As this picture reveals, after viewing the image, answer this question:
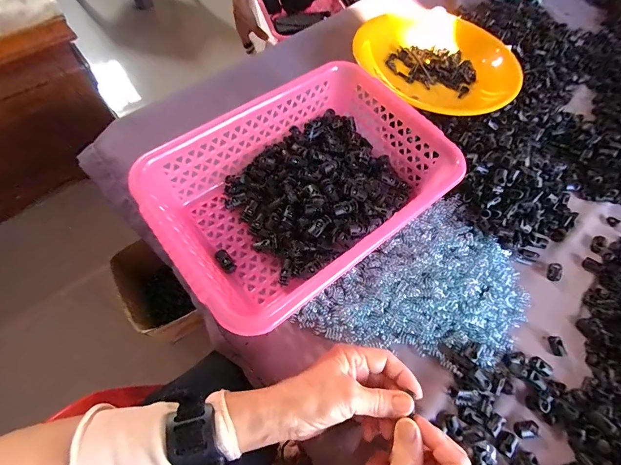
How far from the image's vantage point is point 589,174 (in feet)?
1.414

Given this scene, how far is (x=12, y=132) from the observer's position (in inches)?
28.58

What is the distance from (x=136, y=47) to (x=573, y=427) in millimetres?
1743

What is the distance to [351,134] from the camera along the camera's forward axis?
0.436 m

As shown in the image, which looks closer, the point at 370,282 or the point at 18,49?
the point at 370,282

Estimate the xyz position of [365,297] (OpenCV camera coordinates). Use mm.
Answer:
(58, 68, 344)

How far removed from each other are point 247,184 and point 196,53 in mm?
1412

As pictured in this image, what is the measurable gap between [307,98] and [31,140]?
2.454 feet

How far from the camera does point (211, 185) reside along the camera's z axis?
399mm

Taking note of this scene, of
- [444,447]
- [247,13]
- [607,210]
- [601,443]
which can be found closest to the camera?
[444,447]

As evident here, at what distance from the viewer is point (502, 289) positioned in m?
0.355

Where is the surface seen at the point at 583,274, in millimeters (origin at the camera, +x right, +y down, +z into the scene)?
(321, 49, 385)

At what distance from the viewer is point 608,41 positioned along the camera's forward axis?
1.817 feet

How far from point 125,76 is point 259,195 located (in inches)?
51.02

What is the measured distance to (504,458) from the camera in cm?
30.2

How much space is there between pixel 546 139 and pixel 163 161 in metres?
0.496

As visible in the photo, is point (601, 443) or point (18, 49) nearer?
point (601, 443)

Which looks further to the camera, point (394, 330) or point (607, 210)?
point (607, 210)

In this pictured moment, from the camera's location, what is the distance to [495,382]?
0.319m

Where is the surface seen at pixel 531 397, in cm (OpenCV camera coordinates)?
(21.9, 16.4, 32.4)

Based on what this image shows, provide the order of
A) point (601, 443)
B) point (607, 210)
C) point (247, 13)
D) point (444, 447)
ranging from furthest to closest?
1. point (247, 13)
2. point (607, 210)
3. point (601, 443)
4. point (444, 447)

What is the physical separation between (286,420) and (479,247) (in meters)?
0.274

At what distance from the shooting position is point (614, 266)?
38.2cm
